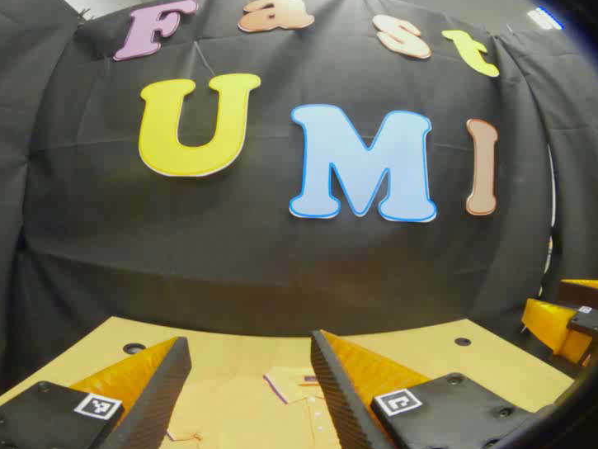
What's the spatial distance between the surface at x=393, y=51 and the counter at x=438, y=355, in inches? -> 42.1 in
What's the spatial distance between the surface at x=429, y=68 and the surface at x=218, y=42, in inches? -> 29.4 in
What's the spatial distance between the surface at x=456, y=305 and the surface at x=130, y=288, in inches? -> 40.7 in
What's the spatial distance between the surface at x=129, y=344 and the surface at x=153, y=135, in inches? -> 25.8 in
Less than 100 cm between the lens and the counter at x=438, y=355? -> Yes
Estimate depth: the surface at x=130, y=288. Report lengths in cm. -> 61.0 cm
